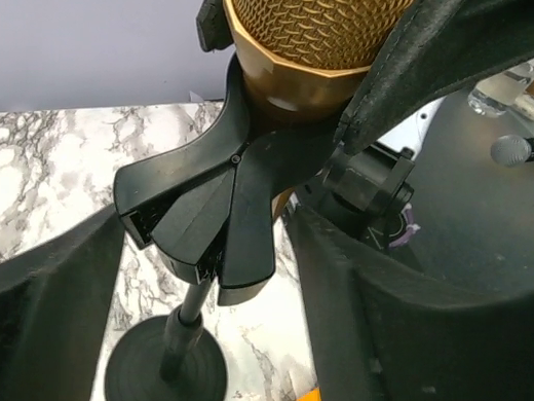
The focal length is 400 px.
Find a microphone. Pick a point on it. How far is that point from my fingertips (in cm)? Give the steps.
Where the fingertips would meet: pixel (208, 216), depth ≈ 14.9 cm
Microphone: pixel (511, 150), depth ≈ 61.2 cm
Forward = object depth - fingertip depth = 61.2 - 14.9 = 46.3 cm
Right of the fingertips ≈ 44.7 cm
Down from the fingertips ≈ -4.1 cm
Straight-line distance = sqrt(forward^2 + right^2 + down^2) = sqrt(46.3^2 + 44.7^2 + (-4.1)^2) = 64.5 cm
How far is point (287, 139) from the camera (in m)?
0.12
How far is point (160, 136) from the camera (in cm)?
57.9
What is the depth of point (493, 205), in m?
0.58
